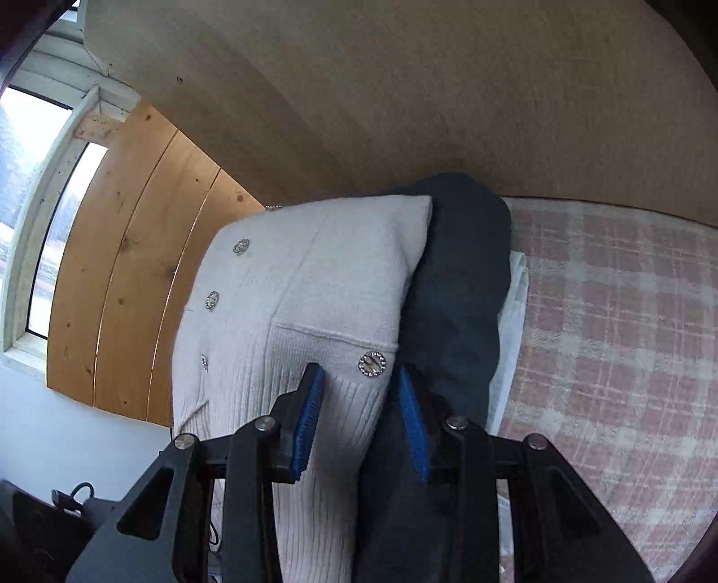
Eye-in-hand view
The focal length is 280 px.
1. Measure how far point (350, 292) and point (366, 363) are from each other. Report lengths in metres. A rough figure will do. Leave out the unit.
0.03
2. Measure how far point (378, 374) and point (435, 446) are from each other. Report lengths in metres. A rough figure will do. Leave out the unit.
0.04
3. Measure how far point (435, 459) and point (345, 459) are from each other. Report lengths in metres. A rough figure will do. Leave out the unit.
0.05
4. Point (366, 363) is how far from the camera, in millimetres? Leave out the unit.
100
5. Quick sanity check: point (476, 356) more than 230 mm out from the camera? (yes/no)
No.
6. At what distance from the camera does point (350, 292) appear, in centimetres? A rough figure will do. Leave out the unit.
11
